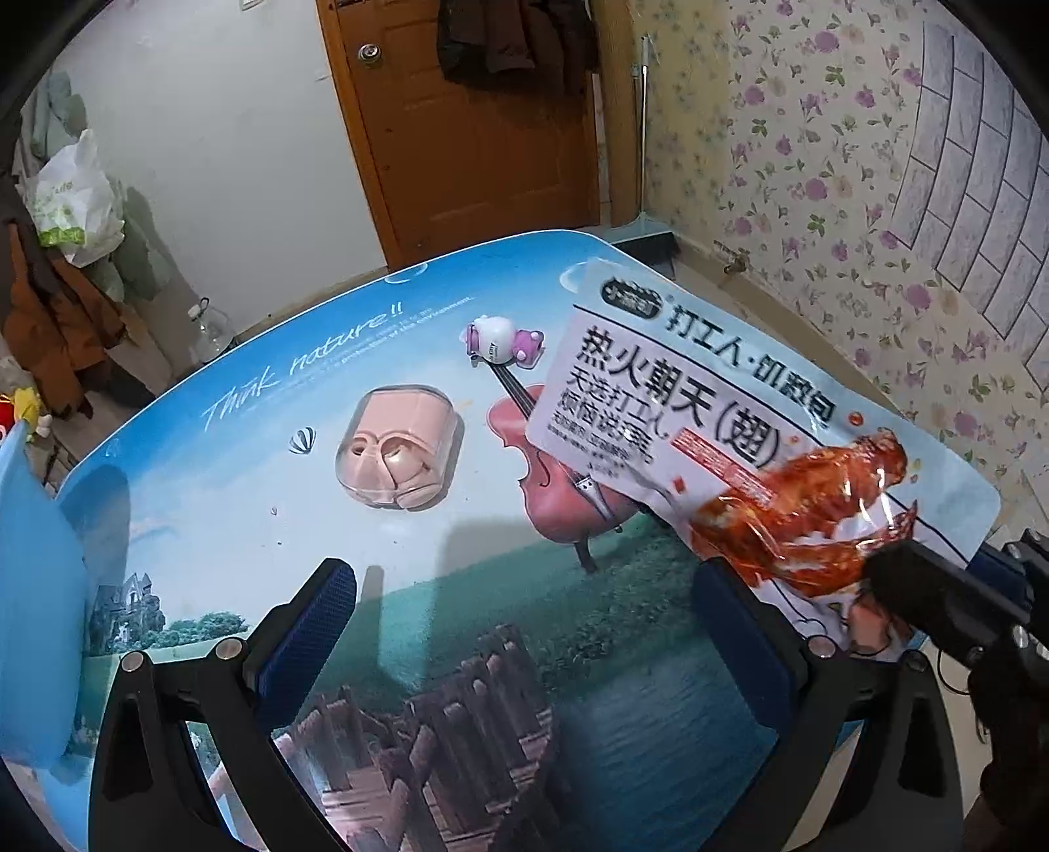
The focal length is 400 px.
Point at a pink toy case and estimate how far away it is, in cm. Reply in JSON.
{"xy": [396, 455], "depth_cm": 12.3}
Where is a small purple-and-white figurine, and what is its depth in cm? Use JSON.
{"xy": [501, 341], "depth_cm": 16.7}
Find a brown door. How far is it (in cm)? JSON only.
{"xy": [459, 131], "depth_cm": 102.1}
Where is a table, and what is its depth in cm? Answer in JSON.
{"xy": [328, 360], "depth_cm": 20.5}
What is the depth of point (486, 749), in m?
0.08
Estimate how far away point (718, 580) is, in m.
0.09
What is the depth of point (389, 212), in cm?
114.9
